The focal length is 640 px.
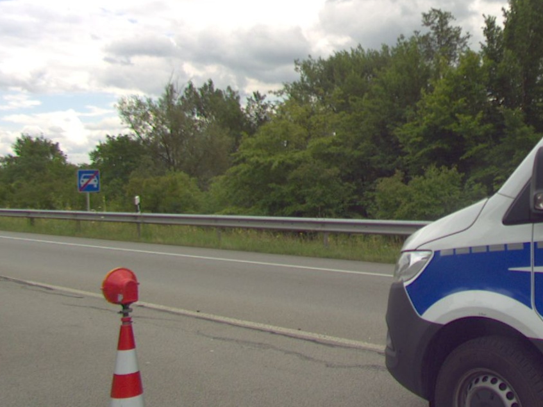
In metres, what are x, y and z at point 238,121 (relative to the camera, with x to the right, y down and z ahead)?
(-3.62, -9.47, 77.39)

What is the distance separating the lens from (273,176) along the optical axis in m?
22.3

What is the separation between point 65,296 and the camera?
9.95 m

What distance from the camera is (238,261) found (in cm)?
1391

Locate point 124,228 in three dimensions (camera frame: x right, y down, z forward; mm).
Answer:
(-5129, 850, 24410)

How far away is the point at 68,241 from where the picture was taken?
68.5 feet

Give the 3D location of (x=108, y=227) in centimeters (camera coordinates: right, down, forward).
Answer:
(-603, 86, 2589)

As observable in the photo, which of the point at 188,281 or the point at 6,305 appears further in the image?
the point at 188,281

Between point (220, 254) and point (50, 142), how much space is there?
193ft

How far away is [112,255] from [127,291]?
6.16 meters

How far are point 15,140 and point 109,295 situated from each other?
2487 inches

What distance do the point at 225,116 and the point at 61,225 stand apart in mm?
54587

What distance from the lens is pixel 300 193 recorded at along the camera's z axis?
21.1 m

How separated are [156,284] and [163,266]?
2.46 metres

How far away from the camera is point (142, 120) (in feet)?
173

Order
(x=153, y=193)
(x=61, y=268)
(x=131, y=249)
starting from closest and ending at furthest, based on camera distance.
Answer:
(x=61, y=268) < (x=131, y=249) < (x=153, y=193)

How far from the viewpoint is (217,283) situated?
10.7m

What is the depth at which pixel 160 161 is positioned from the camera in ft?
175

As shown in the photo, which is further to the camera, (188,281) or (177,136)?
(177,136)

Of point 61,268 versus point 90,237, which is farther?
point 90,237

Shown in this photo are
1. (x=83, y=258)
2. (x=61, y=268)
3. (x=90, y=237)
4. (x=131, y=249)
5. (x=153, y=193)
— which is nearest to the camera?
(x=61, y=268)

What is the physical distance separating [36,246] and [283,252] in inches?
326

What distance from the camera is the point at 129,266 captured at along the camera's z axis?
44.4 ft
